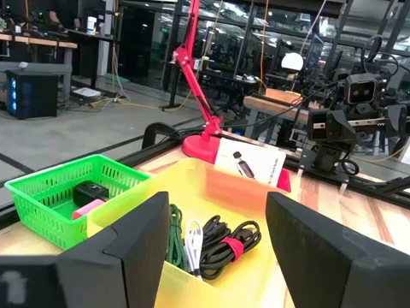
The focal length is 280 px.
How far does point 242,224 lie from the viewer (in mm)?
396

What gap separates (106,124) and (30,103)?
862mm

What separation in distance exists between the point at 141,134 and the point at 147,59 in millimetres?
2284

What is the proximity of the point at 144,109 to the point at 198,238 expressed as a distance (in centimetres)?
453.9

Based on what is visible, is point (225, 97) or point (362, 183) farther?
point (225, 97)

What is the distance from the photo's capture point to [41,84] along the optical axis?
308.1cm

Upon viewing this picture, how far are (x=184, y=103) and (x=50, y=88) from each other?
102.15 inches

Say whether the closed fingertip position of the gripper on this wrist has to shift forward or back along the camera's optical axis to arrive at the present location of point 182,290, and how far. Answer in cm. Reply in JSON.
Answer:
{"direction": "forward", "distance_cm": 12.4}

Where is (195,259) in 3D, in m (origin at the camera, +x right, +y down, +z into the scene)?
(-0.010, 0.114, 0.297)

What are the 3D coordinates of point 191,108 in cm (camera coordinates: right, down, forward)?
(-28.1, -88.6, 538.6)

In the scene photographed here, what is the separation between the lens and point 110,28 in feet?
13.32

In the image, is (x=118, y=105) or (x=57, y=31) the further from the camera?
(x=118, y=105)

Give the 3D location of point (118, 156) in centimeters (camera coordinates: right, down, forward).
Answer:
(-85.0, 2.1, 267.6)

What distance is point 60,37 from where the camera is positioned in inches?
135.56

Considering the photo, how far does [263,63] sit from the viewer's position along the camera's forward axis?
4.26 meters

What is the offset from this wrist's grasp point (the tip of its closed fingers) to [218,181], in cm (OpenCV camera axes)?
(1.8, 2.8, 37.1)

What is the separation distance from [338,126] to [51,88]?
3.46 metres

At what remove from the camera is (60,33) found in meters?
3.44

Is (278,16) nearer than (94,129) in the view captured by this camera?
No

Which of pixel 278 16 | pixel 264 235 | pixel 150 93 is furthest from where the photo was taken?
pixel 150 93

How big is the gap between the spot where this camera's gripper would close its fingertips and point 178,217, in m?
0.29

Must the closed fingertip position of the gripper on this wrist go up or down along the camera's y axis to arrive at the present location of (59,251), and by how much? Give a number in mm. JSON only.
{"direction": "down", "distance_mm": 90}

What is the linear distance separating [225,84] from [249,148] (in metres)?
4.11

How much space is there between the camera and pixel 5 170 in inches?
77.16

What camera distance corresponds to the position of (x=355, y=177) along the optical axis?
0.74m

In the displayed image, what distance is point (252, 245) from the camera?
37.0 cm

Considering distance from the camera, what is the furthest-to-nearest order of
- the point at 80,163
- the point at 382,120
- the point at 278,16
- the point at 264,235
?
the point at 278,16, the point at 382,120, the point at 264,235, the point at 80,163
